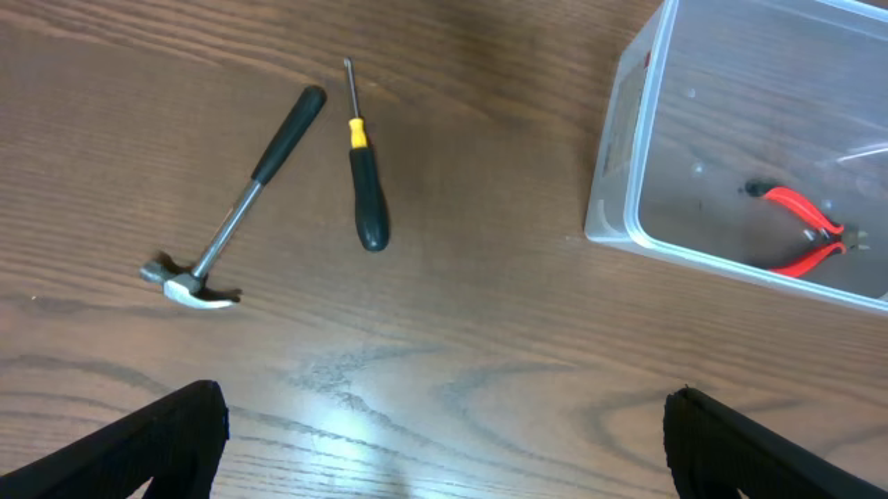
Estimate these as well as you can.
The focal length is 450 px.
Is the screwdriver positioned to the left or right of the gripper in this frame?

My answer: left.

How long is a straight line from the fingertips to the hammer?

approx 28.9 cm

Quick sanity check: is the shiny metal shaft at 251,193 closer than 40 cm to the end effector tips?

Yes.

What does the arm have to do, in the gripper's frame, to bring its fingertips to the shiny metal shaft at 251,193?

The gripper should go 14.4 cm left, 3.6 cm down and 24.5 cm forward.

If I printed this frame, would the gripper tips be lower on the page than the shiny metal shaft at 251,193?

Yes.

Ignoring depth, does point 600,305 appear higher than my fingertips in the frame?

Yes.

